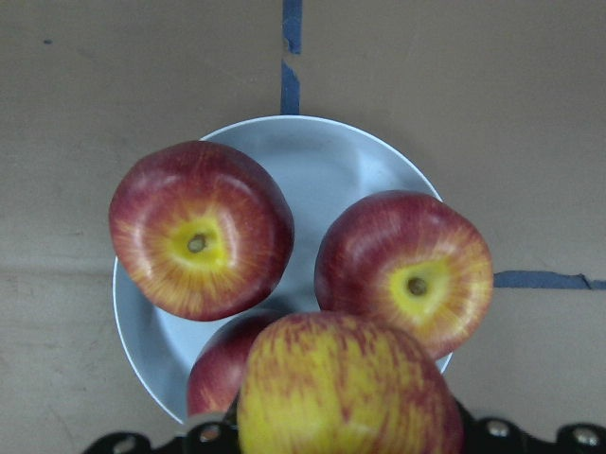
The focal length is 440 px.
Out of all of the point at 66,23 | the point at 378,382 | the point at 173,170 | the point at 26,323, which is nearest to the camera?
the point at 378,382

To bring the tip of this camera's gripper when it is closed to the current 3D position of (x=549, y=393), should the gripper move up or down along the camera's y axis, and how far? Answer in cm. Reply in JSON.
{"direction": "down", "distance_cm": 4.1}

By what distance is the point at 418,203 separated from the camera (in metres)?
0.181

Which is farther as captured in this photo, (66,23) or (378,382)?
(66,23)

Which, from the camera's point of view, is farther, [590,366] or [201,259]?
[590,366]

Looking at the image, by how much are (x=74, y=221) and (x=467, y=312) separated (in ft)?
0.675

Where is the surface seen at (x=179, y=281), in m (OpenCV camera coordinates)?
(-0.049, 0.021, 0.172)

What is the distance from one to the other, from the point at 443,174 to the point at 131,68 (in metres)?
0.176

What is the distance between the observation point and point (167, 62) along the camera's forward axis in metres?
0.231

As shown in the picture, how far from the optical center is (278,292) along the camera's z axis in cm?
23.9

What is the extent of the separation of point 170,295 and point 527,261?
0.195 meters

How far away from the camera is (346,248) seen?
181 mm

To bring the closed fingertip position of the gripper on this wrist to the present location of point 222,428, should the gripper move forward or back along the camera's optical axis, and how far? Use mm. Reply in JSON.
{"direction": "back", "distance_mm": 49}

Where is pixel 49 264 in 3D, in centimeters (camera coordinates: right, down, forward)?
(-14.1, 2.0, 24.4)

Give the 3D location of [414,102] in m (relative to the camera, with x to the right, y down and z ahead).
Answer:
(0.059, -0.068, 0.236)

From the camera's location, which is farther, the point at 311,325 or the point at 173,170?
the point at 173,170

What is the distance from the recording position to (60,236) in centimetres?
24.2

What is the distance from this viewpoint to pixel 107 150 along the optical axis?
236 millimetres

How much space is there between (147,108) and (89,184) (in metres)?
0.052

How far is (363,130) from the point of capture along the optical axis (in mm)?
237

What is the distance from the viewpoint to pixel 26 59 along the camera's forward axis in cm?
22.9

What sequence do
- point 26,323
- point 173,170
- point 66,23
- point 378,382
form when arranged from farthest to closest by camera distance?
point 26,323, point 66,23, point 173,170, point 378,382

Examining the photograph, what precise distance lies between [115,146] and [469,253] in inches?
7.33

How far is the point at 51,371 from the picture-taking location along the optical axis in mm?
252

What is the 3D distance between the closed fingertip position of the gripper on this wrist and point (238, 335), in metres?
0.063

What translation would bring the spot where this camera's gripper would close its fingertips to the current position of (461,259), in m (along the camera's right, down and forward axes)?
(0.051, -0.045, 0.015)

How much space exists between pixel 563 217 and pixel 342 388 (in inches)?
8.17
